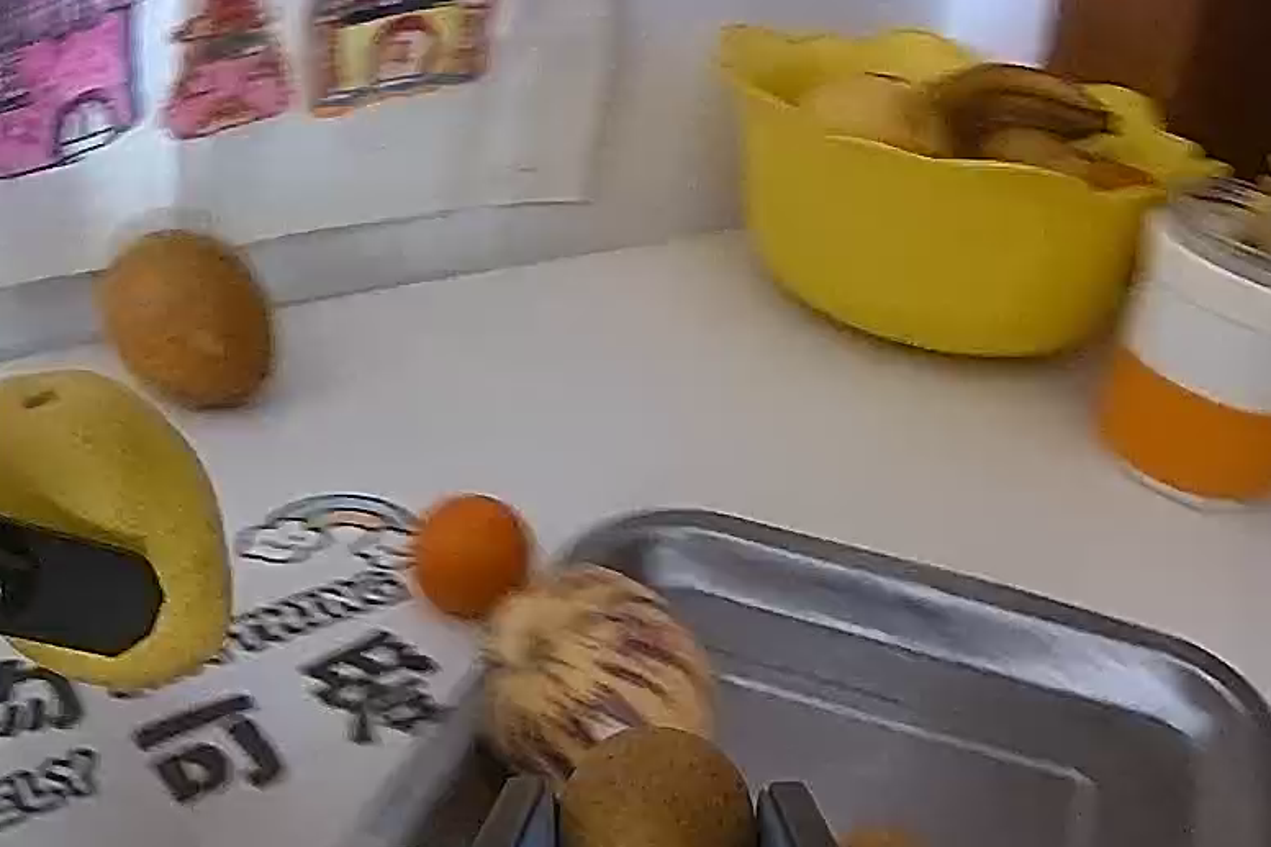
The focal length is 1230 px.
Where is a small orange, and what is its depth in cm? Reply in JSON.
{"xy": [474, 548], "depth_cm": 30.4}
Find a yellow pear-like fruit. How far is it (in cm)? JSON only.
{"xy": [72, 451], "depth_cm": 20.4}
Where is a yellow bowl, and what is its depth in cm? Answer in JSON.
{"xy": [983, 259], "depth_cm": 41.4}
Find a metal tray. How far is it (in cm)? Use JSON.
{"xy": [1083, 754], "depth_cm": 29.0}
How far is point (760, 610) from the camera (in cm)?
32.9
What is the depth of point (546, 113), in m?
0.461
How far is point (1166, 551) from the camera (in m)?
0.379
